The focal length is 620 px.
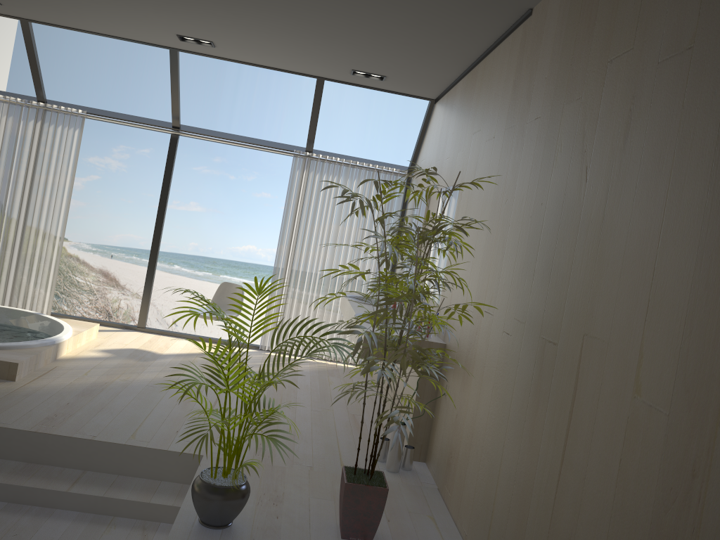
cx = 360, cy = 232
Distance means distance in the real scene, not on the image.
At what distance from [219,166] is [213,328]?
429 cm

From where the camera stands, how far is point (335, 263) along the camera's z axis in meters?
6.44

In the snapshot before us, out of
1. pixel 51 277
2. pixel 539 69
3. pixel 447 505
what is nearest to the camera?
pixel 539 69

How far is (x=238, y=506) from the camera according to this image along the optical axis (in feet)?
8.83

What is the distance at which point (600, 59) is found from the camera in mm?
2427

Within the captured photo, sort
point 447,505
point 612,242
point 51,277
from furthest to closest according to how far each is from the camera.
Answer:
point 51,277 > point 447,505 > point 612,242

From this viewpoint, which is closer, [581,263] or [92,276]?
[581,263]

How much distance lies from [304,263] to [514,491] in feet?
13.6

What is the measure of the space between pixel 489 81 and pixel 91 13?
3283 millimetres

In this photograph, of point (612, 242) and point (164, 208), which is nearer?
point (612, 242)

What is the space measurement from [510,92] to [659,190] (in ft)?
5.99

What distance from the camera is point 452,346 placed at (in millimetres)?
3833

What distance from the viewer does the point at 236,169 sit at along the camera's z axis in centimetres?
1652

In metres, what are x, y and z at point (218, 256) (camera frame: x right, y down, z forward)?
(-3.76, 0.63, 16.50)

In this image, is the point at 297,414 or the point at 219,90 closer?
the point at 297,414

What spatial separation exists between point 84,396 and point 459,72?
141 inches

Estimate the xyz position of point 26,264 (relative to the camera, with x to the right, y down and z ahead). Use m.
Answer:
(-3.29, 0.31, 6.14)

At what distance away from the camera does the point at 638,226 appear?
1937 millimetres

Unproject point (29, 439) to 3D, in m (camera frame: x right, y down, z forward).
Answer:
(-1.81, 1.13, 3.40)

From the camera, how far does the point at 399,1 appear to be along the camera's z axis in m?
3.64

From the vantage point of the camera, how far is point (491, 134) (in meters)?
3.79

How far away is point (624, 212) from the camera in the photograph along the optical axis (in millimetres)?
2042

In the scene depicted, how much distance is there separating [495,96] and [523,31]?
46 centimetres
